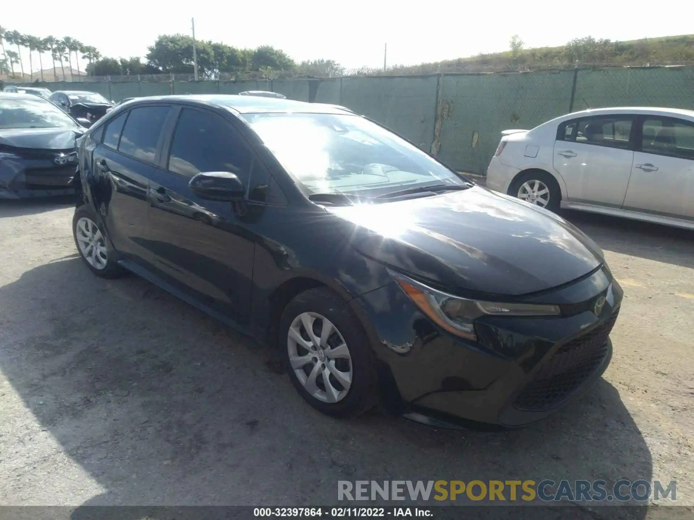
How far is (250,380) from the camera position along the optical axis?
3322mm

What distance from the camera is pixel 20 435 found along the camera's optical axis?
9.08ft

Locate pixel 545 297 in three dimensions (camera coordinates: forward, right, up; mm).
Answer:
(2463, 909, -170)

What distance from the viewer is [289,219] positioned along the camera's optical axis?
2.98 meters

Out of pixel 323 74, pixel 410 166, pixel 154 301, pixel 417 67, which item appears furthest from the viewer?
pixel 417 67

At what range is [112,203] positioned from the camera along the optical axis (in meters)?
4.43

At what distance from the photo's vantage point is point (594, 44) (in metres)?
37.9

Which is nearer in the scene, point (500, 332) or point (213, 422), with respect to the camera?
point (500, 332)

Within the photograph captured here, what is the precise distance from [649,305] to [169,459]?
3.94 metres

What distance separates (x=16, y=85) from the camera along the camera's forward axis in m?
31.7

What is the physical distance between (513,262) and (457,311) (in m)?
0.44

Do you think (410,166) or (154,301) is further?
(154,301)

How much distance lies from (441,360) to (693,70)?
29.2ft

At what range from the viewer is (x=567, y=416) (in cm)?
295

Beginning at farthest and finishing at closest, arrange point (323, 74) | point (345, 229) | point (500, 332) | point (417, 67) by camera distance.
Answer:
1. point (417, 67)
2. point (323, 74)
3. point (345, 229)
4. point (500, 332)

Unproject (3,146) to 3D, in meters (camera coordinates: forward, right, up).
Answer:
(7.65, -4.89, 1.62)

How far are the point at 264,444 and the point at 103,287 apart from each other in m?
2.81

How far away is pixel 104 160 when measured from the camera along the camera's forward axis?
453 centimetres

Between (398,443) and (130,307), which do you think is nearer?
(398,443)

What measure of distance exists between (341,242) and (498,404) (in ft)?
3.52

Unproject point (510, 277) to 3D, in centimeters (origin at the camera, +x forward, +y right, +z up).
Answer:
(248, 75, -8)

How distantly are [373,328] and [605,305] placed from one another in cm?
120

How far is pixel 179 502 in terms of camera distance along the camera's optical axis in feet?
7.67
